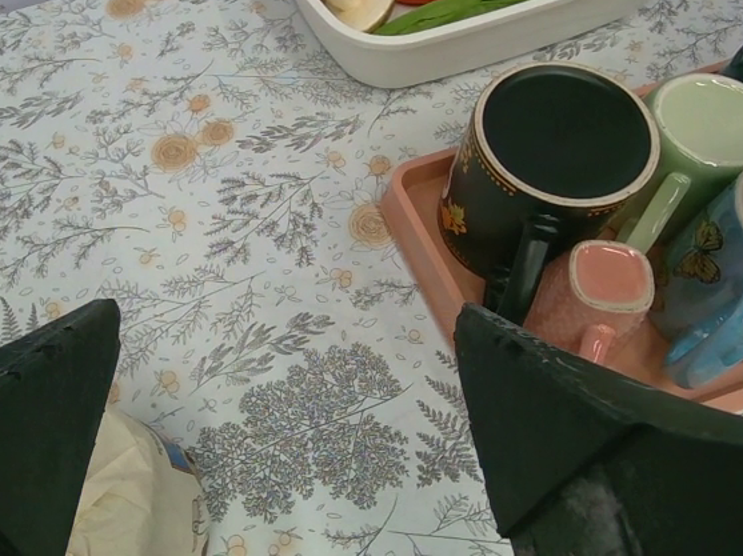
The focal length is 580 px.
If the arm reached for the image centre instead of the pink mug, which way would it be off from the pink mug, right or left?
Left.
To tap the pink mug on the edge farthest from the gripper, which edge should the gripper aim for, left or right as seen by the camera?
Right.
